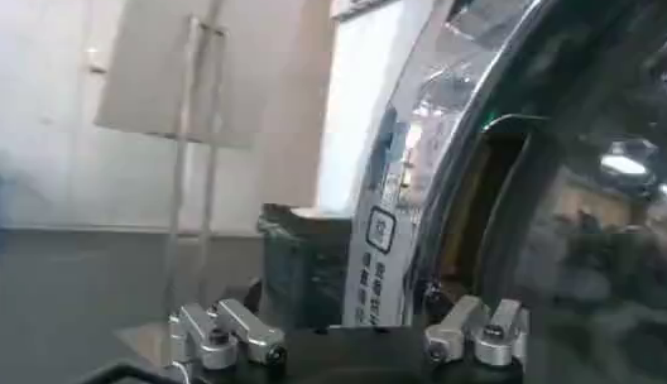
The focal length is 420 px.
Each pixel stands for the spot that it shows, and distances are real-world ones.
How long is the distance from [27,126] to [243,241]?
1.758 metres

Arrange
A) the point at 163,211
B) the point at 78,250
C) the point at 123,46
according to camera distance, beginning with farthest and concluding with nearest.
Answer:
1. the point at 163,211
2. the point at 78,250
3. the point at 123,46

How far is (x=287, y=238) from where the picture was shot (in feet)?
5.103

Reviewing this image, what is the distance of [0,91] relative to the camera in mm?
2817

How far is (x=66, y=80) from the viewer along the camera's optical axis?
2.986m

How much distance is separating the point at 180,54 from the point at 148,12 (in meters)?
0.147

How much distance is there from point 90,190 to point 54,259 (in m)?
0.973

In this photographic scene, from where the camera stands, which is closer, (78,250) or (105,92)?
(105,92)

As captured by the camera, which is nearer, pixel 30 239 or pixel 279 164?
pixel 30 239

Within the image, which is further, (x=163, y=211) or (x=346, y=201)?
(x=163, y=211)

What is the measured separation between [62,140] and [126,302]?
1.892 m

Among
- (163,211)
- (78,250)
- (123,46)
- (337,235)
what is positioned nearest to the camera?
(123,46)

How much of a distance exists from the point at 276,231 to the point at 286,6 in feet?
2.729

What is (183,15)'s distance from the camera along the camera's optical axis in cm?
124.4

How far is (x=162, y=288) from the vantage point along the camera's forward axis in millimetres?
1948

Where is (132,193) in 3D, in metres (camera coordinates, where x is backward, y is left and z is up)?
(-3.207, 1.568, -0.015)

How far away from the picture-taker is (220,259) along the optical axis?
2714 millimetres

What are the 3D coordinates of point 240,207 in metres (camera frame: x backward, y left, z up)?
(-3.505, 0.782, -0.133)

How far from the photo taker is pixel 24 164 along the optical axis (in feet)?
9.480

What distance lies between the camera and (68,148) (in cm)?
300.6

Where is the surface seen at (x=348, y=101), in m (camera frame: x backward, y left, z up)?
(-1.963, -0.067, 0.422)

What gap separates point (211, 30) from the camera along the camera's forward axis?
4.334 ft

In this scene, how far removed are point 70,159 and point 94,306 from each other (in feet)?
6.026
